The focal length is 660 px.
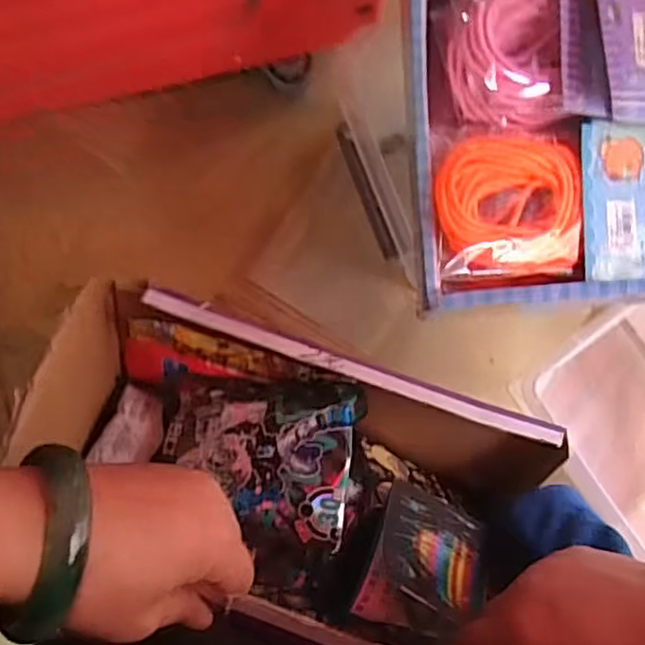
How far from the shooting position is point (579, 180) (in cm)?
37.3

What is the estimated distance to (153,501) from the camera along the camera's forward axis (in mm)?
267

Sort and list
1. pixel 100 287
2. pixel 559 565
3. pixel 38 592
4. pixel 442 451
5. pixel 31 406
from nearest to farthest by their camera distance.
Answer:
pixel 38 592
pixel 559 565
pixel 31 406
pixel 100 287
pixel 442 451

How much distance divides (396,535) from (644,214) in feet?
0.795

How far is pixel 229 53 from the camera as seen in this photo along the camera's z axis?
48.5 cm

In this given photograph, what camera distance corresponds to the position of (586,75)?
1.238ft

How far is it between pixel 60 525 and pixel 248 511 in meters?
0.180

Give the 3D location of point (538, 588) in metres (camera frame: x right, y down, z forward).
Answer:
(0.101, 0.125, 0.290)

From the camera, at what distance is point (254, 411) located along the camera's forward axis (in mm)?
437

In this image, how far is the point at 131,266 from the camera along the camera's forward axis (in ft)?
1.889

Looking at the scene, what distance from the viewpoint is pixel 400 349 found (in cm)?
57.6

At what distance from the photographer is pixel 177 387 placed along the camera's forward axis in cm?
47.6

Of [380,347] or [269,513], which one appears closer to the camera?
[269,513]

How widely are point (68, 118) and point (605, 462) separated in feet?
1.721

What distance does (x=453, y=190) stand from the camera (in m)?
0.359

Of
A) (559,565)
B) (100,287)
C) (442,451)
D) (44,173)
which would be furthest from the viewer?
(44,173)

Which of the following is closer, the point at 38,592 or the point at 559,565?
the point at 38,592

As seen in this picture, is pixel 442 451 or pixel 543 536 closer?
pixel 543 536

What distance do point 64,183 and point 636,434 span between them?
1.718ft

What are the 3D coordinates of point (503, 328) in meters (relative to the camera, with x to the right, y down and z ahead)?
(0.156, 0.006, 0.560)

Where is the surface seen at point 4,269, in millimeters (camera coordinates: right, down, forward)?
(-251, -38, 580)

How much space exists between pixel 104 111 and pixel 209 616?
16.26 inches

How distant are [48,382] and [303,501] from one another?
6.21 inches
